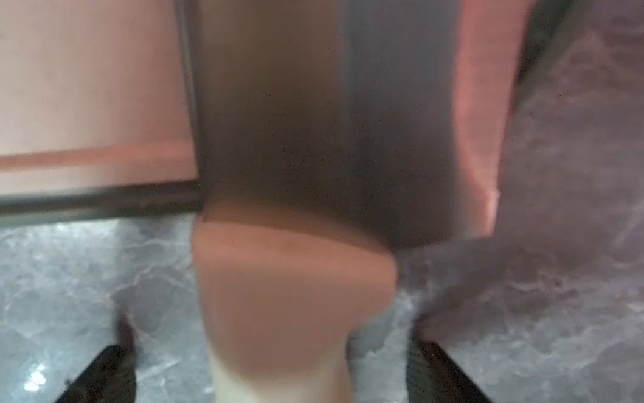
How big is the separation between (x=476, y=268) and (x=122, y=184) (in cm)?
7.5

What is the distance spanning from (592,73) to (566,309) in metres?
0.054

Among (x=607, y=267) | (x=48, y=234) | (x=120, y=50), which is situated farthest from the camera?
(x=607, y=267)

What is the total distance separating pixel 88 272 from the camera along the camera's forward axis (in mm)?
85

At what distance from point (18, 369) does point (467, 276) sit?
0.109 meters

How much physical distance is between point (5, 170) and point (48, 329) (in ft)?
0.138

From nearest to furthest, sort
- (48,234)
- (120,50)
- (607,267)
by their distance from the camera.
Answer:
(120,50)
(48,234)
(607,267)

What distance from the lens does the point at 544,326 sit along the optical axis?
10.8 cm

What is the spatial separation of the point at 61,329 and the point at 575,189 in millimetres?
114

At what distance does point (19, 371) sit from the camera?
0.328 ft

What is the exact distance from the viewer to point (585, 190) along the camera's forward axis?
0.087 meters

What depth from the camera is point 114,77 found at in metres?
0.060

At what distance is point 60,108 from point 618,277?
0.383ft

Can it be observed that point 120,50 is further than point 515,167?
No

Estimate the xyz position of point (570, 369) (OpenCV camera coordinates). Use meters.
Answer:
(0.060, 0.037, 0.117)

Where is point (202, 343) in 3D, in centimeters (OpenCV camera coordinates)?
(-2.9, 3.1, 10.1)

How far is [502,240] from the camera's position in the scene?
92 millimetres

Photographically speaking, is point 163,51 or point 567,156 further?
point 567,156

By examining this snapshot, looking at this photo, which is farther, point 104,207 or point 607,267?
point 607,267

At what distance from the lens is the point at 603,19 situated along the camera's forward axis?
0.223 ft

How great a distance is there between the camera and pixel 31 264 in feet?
0.270

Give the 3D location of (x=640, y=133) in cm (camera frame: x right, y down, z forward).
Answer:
(5.6, -1.2, 8.1)

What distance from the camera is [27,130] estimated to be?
6.3 cm
